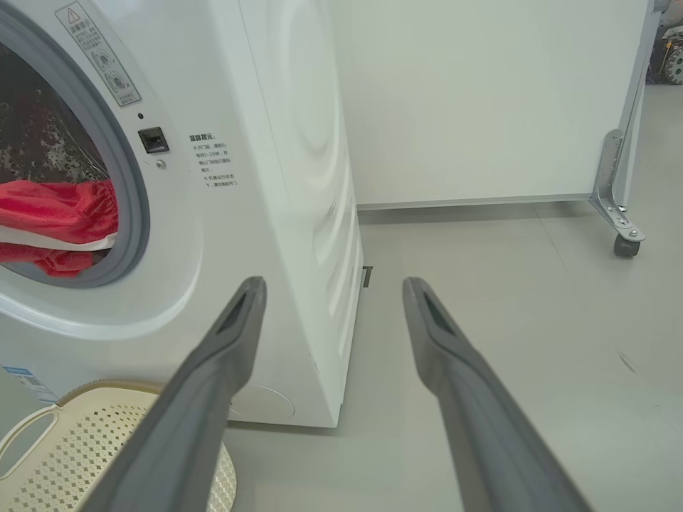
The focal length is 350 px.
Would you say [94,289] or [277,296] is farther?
[94,289]

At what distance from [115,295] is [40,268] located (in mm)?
81

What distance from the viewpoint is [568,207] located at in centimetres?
95.1

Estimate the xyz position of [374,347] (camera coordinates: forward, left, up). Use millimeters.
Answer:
(648, -58, -172)

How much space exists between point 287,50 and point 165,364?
1.326ft

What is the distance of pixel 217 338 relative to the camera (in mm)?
82

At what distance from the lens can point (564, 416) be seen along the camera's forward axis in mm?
493

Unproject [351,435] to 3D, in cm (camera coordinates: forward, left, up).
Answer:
(50.6, -1.3, -27.1)

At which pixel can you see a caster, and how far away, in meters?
(625, 246), 0.742 meters

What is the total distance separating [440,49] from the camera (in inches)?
28.83

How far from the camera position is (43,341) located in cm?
44.6

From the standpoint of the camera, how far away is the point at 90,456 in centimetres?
47.1

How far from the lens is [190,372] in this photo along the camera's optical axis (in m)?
0.07

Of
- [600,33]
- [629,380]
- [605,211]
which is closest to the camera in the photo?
[629,380]

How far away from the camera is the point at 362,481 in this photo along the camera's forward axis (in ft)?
1.47

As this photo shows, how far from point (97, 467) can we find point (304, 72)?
63.9cm

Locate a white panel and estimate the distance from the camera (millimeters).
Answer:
[485,99], 773 millimeters

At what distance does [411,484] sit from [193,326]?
1.143ft
